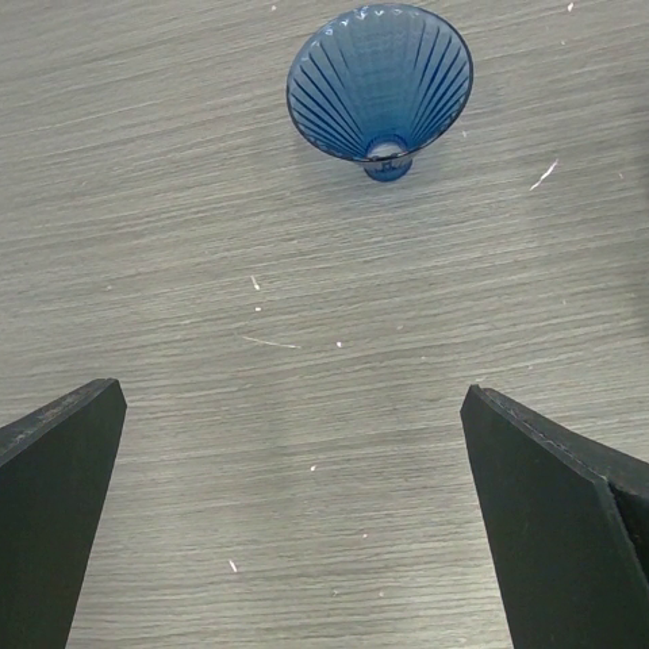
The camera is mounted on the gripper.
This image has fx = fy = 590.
Question: How far into the scene is the blue fluted dripper, counting from the camera? (Unit: millimetres) Just the number.
Answer: 335

Question: what's the side-to-side gap from the fingers to the blue fluted dripper
(Unit: millimetres) Just the number. Count right as positive.
Answer: 50

